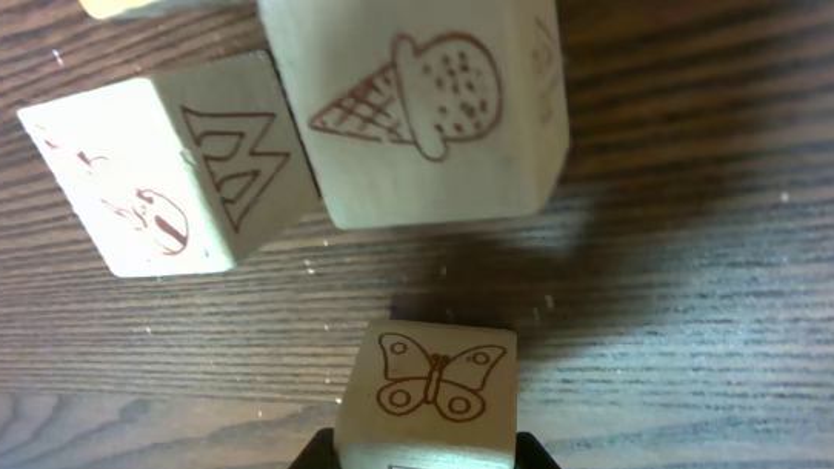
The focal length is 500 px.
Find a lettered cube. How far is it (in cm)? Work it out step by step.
Position in the image: (427, 420)
Opposite edges: (337, 419), (514, 435)
Size in the image = sqrt((514 - 337)^2 + (435 - 419)^2) = 178 px
Actual size: about 3.0 cm
Depth = focal length * actual size / size in the image = 500 * 3.0 / 178 = 8.4 cm
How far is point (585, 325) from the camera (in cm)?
10.1
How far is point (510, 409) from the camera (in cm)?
8.7
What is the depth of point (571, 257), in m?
0.094
